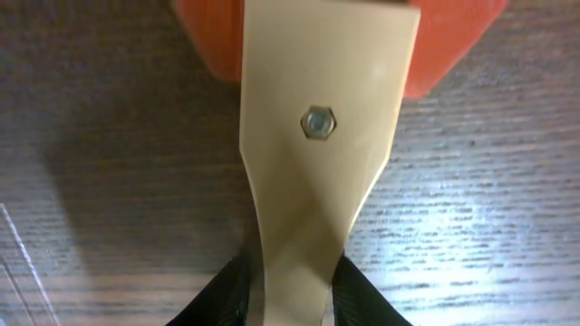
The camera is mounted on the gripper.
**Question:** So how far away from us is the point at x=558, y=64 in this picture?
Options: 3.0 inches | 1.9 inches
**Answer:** 3.0 inches

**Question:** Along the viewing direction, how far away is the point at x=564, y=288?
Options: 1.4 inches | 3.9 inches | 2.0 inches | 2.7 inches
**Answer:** 3.9 inches

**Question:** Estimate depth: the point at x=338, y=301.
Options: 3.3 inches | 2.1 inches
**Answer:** 3.3 inches

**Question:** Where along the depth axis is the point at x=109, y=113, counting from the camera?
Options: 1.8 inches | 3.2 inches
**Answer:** 3.2 inches

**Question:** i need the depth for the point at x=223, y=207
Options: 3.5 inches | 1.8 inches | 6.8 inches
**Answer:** 3.5 inches

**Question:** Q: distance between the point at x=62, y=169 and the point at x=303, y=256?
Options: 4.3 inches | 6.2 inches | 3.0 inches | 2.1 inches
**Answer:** 3.0 inches

